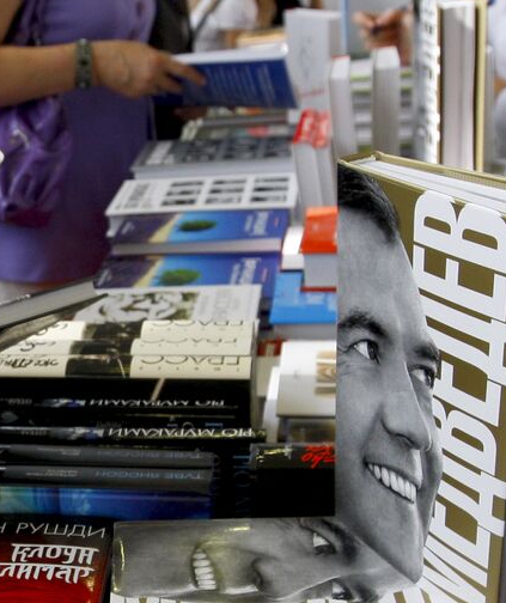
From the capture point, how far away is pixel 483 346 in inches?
25.9

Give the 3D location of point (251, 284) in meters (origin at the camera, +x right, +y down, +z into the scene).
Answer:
(0.00, -0.03, 1.47)

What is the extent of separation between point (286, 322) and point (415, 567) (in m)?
0.60

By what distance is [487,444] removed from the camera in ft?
2.20

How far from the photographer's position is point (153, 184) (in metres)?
1.90

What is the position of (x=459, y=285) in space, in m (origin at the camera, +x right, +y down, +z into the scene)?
(0.14, -0.01, 0.66)

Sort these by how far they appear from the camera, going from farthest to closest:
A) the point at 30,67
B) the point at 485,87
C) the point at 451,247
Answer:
the point at 30,67
the point at 485,87
the point at 451,247

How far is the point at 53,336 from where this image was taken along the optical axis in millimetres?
1033

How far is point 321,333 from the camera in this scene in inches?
52.3

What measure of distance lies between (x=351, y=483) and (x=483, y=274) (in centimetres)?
24

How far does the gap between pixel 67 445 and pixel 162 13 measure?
182 cm

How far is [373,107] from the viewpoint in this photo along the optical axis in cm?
180

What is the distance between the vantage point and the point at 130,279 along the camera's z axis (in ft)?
4.93

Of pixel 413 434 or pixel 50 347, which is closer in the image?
pixel 413 434

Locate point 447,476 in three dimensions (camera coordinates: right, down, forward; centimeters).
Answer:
(14, 12, 72)

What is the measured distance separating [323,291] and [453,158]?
315 millimetres

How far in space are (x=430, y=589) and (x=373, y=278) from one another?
9.2 inches

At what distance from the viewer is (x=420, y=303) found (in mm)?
708

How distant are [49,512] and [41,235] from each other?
50.7 inches

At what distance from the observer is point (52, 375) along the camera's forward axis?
943 millimetres

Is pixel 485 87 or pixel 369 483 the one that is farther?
pixel 485 87

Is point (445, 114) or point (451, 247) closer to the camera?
point (451, 247)

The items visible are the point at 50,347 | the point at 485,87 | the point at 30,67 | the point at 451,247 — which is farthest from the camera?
the point at 30,67
